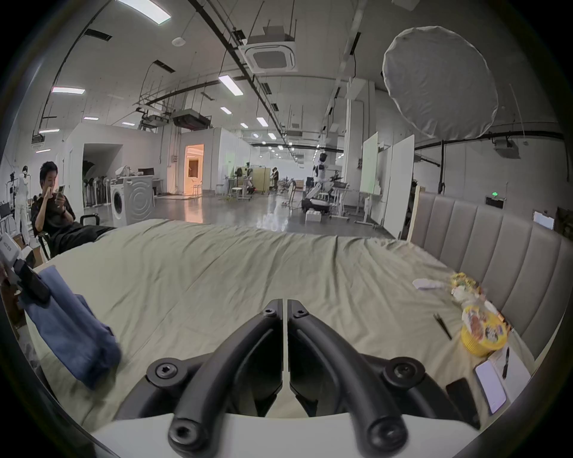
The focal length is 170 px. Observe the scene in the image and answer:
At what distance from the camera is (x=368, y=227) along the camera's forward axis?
133.09 inches

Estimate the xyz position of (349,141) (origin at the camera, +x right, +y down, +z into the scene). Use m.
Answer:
(2.199, -3.077, 5.169)

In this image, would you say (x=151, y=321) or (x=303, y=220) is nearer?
(x=151, y=321)

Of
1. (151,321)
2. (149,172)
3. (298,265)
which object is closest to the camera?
(151,321)

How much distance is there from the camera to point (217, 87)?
486.7cm

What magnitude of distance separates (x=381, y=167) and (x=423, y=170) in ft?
20.069

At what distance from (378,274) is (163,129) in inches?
351.58

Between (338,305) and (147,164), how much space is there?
28.200 feet

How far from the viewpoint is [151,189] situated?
2.084 meters

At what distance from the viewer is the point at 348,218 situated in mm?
3753

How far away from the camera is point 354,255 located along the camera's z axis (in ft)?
2.360

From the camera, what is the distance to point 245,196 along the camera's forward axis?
6.147 metres

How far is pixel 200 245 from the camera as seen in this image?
0.699 m

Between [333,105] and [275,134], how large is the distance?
2.955 m

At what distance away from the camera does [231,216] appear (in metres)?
3.680

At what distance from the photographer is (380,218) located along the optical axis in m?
3.346

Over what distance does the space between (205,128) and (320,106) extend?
5.252 m

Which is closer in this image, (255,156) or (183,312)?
(183,312)

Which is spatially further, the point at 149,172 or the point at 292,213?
the point at 149,172

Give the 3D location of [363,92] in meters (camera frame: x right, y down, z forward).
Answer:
(2.851, -5.046, 4.489)

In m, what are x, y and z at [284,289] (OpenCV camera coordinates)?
(-0.006, 0.174, 0.466)

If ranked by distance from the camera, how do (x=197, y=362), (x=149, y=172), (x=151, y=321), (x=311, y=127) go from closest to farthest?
(x=197, y=362), (x=151, y=321), (x=149, y=172), (x=311, y=127)

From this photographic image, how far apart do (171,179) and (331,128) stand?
7447mm
